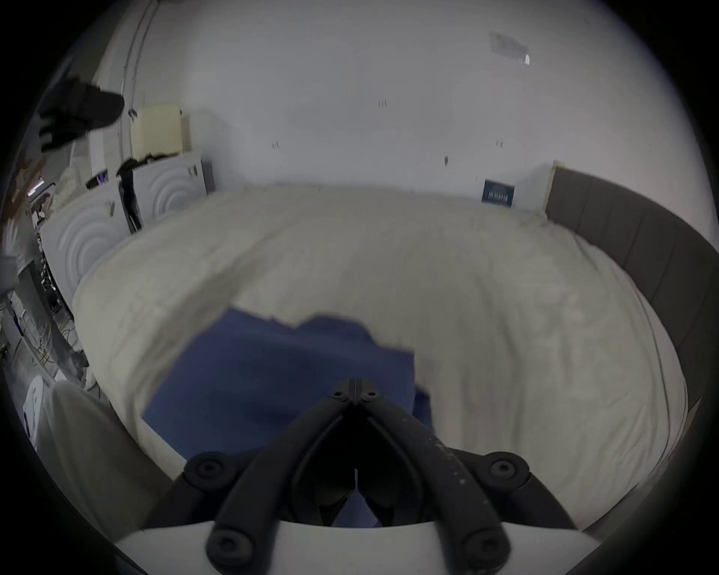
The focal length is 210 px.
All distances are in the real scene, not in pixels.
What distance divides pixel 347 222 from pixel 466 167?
0.826 meters

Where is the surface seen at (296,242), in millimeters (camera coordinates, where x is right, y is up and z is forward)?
(-127, 92, 411)

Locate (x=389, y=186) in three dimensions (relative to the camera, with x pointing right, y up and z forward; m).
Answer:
(0.158, 0.546, 1.049)

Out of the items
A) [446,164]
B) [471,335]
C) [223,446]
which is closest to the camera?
[223,446]

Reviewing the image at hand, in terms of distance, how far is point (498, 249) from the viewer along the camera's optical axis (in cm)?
40.4

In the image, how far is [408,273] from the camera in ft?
1.070

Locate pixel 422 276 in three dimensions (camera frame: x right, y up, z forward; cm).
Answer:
(9.8, 1.8, 31.9)

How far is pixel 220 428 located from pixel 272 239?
15.00 inches

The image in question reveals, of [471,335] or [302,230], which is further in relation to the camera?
[302,230]

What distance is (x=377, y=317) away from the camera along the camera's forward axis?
25.2 centimetres

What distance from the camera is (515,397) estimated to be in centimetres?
15.7

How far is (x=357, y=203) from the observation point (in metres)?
0.673

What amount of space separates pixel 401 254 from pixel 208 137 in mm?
1760

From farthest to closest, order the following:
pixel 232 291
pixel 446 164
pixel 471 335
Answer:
pixel 446 164, pixel 232 291, pixel 471 335

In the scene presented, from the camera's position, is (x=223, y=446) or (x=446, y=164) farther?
(x=446, y=164)

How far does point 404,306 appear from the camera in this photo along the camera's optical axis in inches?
10.54

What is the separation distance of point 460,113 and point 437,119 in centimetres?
12.7

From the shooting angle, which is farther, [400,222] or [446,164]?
[446,164]

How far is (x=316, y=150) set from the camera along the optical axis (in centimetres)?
101.8

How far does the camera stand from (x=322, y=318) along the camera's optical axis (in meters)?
0.235

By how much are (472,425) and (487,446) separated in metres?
0.025

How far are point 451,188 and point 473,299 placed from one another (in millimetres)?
929

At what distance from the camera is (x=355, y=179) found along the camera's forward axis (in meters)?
1.073
